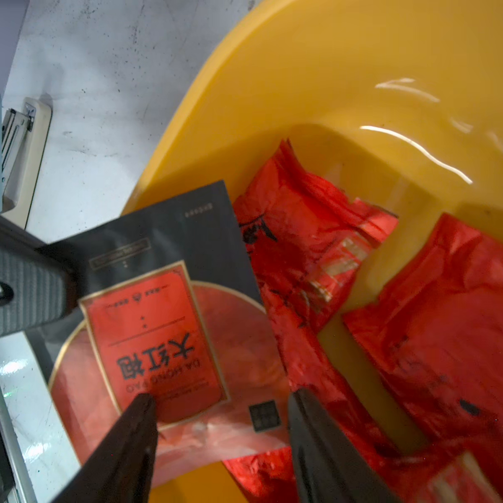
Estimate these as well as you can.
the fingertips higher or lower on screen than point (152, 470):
Higher
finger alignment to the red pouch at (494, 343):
Right by 0.078 m; up by 0.029 m
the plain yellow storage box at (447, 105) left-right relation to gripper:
Right
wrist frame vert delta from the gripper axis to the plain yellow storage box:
Up by 0.085 m
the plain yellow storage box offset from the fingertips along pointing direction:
0.038 m
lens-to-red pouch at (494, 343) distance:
0.080 m
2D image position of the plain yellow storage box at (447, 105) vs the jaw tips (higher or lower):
Higher
